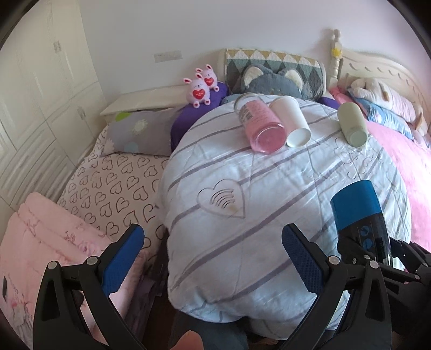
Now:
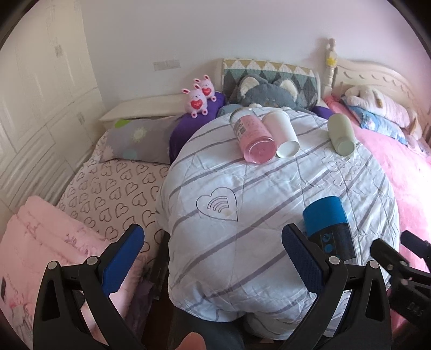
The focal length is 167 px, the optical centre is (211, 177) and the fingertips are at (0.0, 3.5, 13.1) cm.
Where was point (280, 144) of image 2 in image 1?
[289, 132]
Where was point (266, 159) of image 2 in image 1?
[275, 148]
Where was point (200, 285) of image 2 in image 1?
[201, 291]
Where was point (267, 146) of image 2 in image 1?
[276, 133]
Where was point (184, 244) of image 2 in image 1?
[184, 244]
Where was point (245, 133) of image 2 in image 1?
[252, 119]
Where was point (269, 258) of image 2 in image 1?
[281, 260]
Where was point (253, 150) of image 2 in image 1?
[260, 137]
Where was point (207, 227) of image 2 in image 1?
[209, 225]
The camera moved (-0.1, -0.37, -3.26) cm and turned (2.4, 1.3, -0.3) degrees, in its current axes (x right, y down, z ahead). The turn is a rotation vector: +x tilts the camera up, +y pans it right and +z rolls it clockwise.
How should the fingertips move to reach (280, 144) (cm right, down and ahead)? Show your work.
Same point in image 1: (289, 132)
Lens distortion: too large to triangulate
Estimated depth ≈ 30.0 cm
Right of the camera ≈ 13.3 cm
Down from the camera ≈ -6.3 cm
Offset = (right, down, depth) - fingertips = (13.3, -6.3, 30.0) - (0.0, 3.5, 13.1) = (13.3, -9.8, 16.9) cm
Is that point where the fingertips would close? no
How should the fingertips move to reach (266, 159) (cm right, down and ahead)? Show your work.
Same point in image 1: (275, 148)
Lens distortion: small
Corrected for the turn = (275, 148) rotated by (-2.4, -1.3, 0.3) degrees = (270, 156)
Disparity in x = 270 - 266 = 4 px, too small to triangulate
Estimated depth ≈ 31.0 cm
Right of the camera ≈ 10.6 cm
Down from the camera ≈ -3.5 cm
Offset = (right, down, depth) - fingertips = (10.6, -3.5, 31.0) - (0.0, 3.5, 13.1) = (10.6, -7.0, 17.9) cm
Is that point where the fingertips would close? no
